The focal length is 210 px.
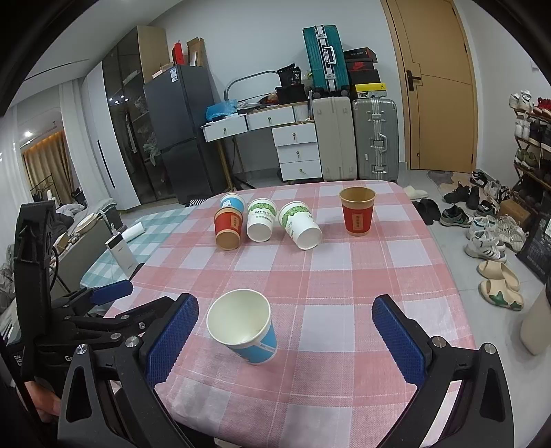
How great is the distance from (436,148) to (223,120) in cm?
217.3

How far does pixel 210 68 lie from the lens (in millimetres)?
1650

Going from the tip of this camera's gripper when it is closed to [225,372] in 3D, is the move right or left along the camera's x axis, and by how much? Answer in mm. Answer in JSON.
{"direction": "left", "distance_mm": 80}

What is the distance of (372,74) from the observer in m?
1.22

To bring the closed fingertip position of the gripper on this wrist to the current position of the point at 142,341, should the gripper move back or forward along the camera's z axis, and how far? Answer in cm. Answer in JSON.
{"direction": "back", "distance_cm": 6.5}

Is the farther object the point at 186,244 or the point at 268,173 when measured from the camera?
the point at 268,173

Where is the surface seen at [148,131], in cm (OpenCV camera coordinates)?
(-155.0, -121.7, 182.2)

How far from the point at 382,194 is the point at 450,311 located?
0.40m

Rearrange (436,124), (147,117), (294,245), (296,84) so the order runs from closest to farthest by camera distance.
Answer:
(294,245) → (296,84) → (436,124) → (147,117)

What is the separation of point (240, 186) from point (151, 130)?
1294 millimetres

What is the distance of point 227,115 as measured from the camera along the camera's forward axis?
1629 millimetres

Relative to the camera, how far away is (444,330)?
0.21m

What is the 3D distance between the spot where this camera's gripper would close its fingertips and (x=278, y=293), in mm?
215

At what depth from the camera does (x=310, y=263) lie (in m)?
0.38

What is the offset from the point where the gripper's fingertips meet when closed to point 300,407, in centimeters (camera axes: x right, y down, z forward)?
(1.7, 15.5, 5.2)

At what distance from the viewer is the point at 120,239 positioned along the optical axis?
566mm

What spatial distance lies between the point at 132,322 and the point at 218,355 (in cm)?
18.4

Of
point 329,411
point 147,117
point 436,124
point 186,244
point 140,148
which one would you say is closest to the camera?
point 329,411

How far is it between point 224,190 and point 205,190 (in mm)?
223

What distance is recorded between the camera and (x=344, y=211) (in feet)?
1.34

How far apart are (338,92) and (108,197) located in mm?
3300

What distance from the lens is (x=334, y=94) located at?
1.34m

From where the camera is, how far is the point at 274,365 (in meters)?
0.23

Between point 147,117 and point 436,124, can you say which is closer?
point 436,124

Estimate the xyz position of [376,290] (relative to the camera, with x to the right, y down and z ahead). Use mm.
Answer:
(143, 81, 300)

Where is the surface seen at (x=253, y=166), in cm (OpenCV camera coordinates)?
(-35.3, -81.0, 227.9)
